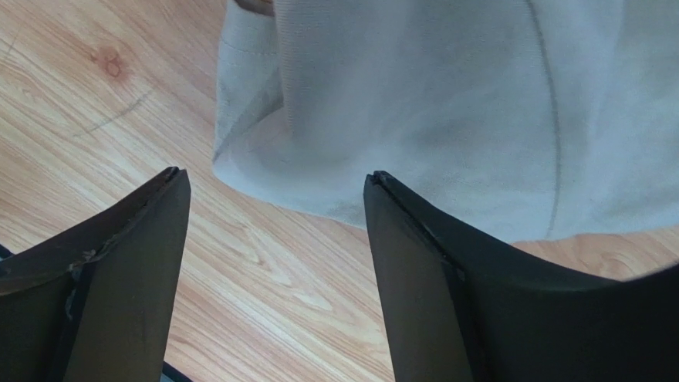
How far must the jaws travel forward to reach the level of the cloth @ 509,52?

Still 1.1 inches.

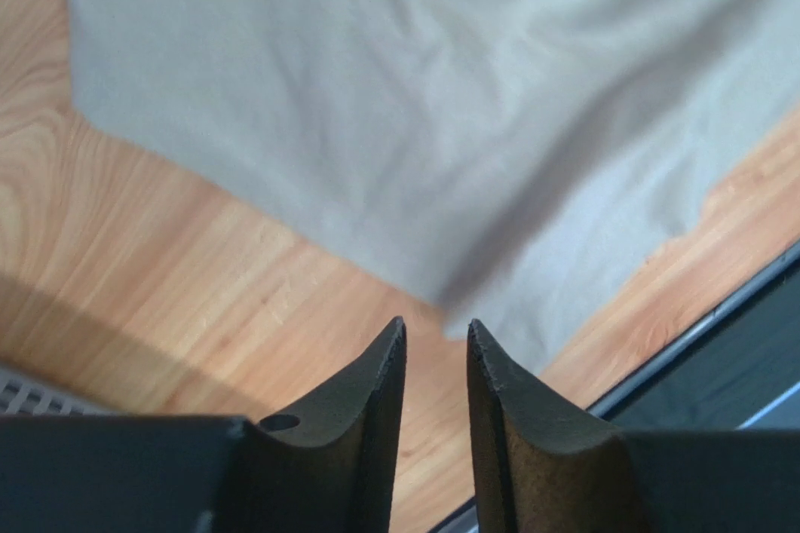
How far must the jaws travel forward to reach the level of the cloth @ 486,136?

Still 5.4 inches.

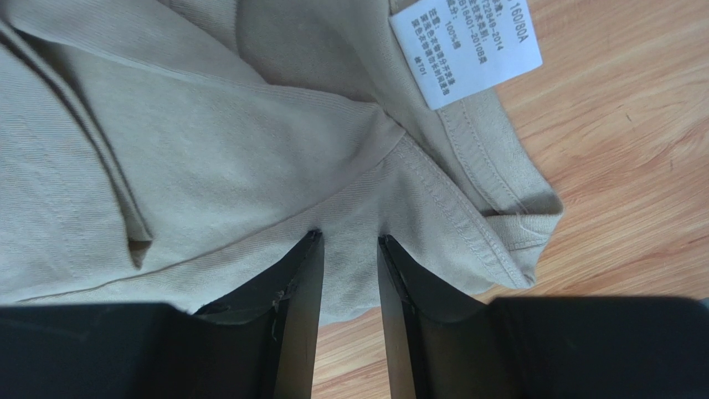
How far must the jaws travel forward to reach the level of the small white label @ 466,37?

Still 1.3 inches.

